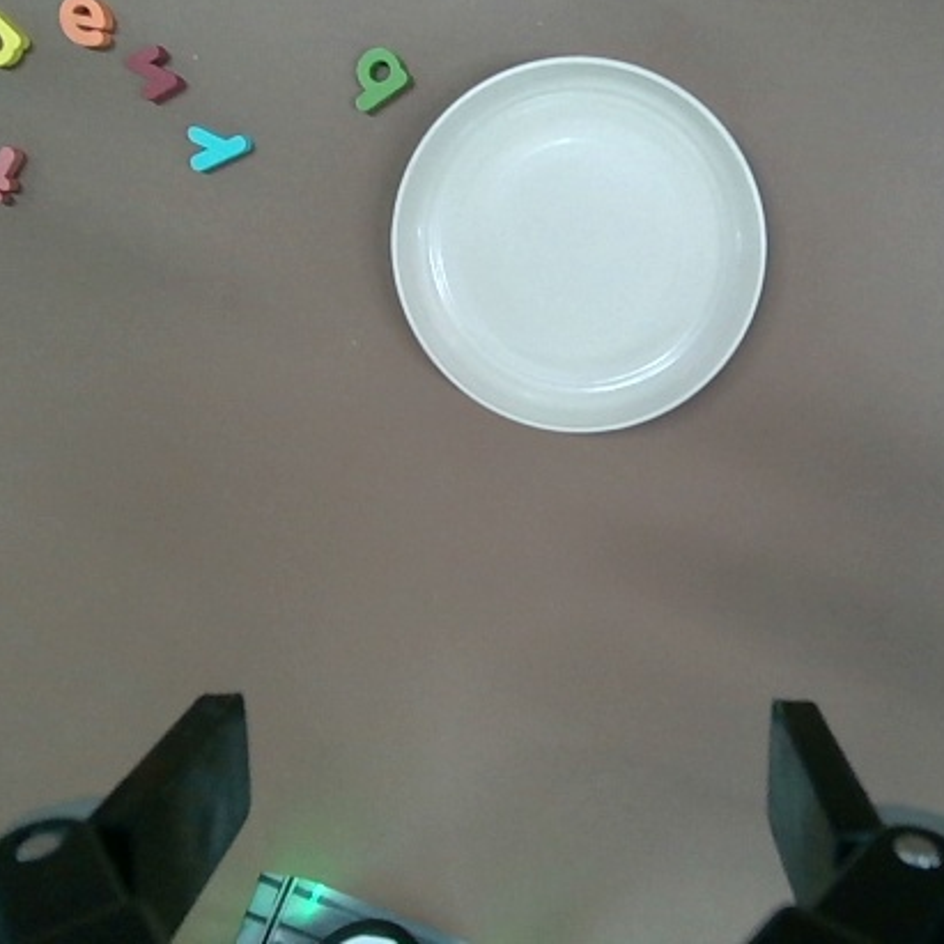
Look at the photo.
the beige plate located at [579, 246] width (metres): 0.20
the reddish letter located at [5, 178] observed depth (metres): 0.50
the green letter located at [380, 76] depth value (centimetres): 47
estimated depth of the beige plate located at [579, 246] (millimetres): 487
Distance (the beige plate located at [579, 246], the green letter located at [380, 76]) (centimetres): 14
